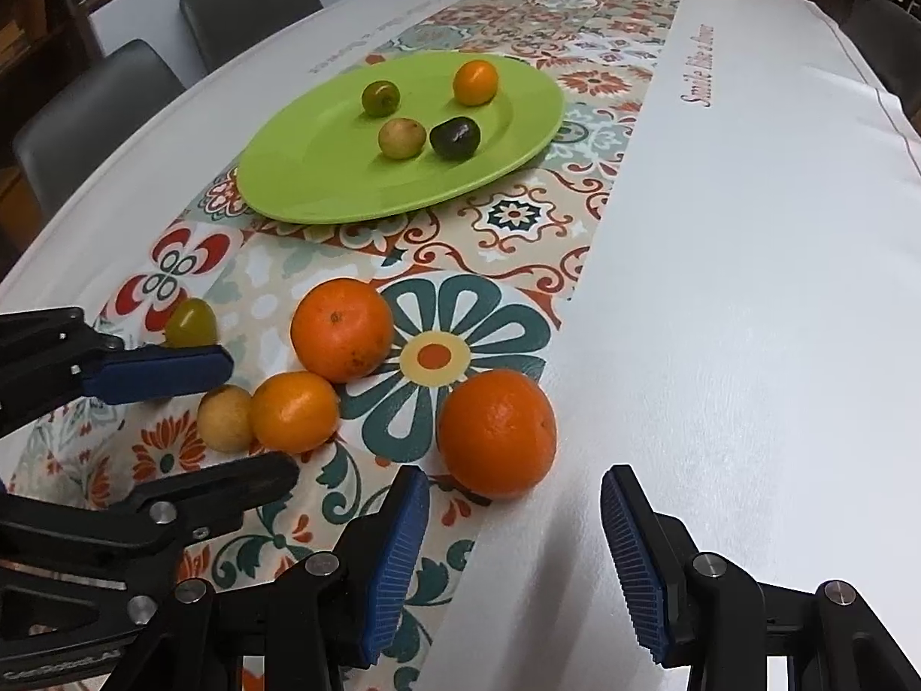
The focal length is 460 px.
If a loop walks image rows from top to bottom, which of the larger orange at pixel (x=498, y=436) or the patterned runner at pixel (x=477, y=277) does it hit first?
(a) the larger orange
(b) the patterned runner
Answer:
(b) the patterned runner
To turn away from the green tomato at pixel (x=192, y=320), should the wrist camera pan right or left?
(a) left
(b) right
Answer:
(b) right
Which half of the picture would contain the green tomato at pixel (x=192, y=320), right or left, after a flip that keeps the left and right edges where they are?
(a) left
(b) right
Answer:
(a) left
To get the larger orange at pixel (x=498, y=436) sharp after focusing on the patterned runner at pixel (x=477, y=277), would the focus have to move farther out?
(a) no
(b) yes
Answer:
(a) no
If the camera focused exactly on the larger orange at pixel (x=498, y=436), would the patterned runner at pixel (x=477, y=277) be blurred because it lies in front of the focus or behind the focus?
(a) behind the focus
(b) in front of the focus
Answer:
(a) behind the focus
